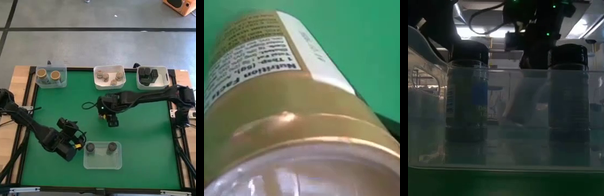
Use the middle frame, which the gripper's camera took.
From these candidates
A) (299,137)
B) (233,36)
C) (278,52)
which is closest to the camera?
(299,137)

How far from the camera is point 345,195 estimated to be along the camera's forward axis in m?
0.074

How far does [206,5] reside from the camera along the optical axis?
0.562ft

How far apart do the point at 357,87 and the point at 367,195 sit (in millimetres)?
139

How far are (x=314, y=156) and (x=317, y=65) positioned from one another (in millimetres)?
37

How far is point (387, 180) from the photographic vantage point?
7.5 cm

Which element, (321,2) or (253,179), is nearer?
(253,179)

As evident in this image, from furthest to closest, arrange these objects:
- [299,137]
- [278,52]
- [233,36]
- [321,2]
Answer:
[321,2] → [233,36] → [278,52] → [299,137]

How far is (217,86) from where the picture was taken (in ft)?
0.286

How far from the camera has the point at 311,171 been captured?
68mm

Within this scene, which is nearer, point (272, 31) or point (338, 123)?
point (338, 123)

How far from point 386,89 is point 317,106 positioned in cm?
15.5

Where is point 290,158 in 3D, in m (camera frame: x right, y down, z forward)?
(-0.003, 0.013, 0.064)

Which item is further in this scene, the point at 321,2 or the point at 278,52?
the point at 321,2

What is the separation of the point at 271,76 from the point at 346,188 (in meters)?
0.034

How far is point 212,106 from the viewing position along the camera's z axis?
0.266 ft

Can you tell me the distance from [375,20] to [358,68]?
0.035 meters

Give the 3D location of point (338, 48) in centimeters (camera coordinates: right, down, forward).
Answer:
(2.4, -3.4, 20.2)

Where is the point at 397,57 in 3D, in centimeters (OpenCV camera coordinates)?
(6.5, -2.8, 21.7)

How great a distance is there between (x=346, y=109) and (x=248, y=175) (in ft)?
0.096

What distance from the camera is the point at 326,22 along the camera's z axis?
197 millimetres

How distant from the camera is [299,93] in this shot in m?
0.076

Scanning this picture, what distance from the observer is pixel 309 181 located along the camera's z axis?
0.069 meters
